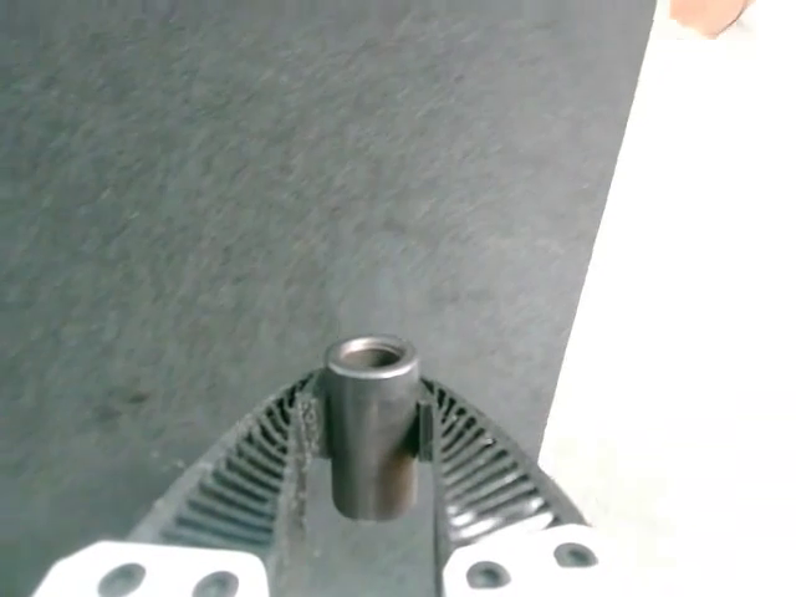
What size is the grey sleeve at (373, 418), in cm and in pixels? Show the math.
True size ≈ 4.2 cm
Endpoints: (370, 336), (378, 521)
Size in the image = √((378 − 370)² + (521 − 336)²) = 185 px
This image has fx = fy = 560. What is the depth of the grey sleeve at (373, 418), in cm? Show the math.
Depth = focal length × true size ÷ size in the image = 560 × 4.2 ÷ 185 = 12.7 cm
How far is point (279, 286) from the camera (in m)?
0.217
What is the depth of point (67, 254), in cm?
20.2
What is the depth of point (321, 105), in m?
0.237
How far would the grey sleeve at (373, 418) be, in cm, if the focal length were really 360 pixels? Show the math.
Depth = focal length × true size ÷ size in the image = 360 × 4.2 ÷ 185 = 8.2 cm
